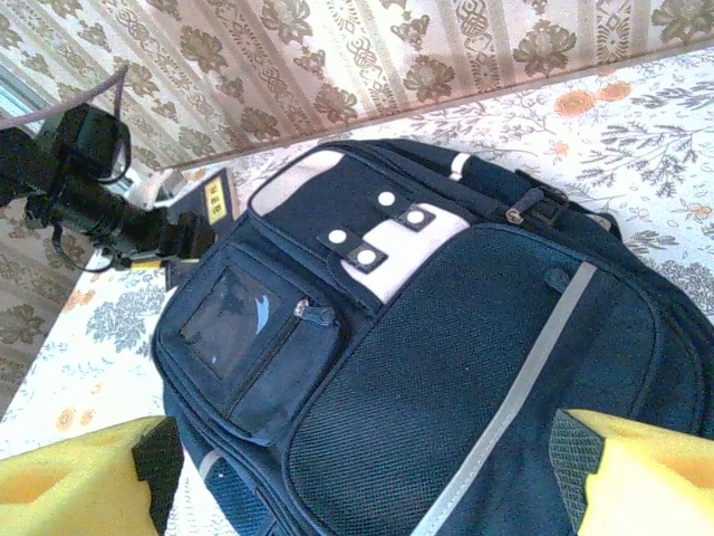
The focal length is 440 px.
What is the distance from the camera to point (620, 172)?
1.346 feet

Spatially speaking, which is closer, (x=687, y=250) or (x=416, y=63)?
(x=687, y=250)

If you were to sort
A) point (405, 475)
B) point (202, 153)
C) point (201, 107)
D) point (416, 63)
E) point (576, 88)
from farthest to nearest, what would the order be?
1. point (202, 153)
2. point (201, 107)
3. point (416, 63)
4. point (576, 88)
5. point (405, 475)

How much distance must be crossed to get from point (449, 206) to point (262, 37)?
1.215ft

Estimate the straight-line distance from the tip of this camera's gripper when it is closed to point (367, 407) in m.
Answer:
0.190

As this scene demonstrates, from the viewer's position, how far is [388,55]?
554 millimetres

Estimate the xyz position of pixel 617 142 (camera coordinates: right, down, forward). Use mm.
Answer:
(256, -125, 430)

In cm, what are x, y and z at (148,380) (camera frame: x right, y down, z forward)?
(-26.1, 13.9, 53.3)

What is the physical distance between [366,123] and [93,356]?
50.9cm

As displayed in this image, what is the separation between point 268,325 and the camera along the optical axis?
13.44 inches

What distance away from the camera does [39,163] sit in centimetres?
39.6

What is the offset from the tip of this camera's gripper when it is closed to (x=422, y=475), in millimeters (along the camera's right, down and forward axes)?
(34, 82, 153)

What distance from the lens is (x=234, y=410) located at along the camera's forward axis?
316mm

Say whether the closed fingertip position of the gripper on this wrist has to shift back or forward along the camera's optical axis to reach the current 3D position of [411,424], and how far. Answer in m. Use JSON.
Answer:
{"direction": "forward", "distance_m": 0.169}

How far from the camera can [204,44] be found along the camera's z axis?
586mm

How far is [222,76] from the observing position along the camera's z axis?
0.628 metres

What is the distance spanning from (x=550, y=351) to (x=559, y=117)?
32.8 centimetres

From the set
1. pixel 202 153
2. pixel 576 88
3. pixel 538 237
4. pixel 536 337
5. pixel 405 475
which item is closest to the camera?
pixel 405 475

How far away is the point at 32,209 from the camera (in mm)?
418

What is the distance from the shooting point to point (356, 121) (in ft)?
2.140

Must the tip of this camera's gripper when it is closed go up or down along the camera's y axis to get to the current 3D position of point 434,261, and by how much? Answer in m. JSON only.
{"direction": "up", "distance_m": 0.040}

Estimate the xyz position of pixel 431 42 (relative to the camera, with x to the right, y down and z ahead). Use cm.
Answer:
(8.7, -27.4, 52.9)

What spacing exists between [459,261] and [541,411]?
121 millimetres

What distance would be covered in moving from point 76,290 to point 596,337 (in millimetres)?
765

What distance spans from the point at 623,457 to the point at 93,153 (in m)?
0.510

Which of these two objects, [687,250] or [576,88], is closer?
[687,250]

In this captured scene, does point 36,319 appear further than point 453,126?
Yes
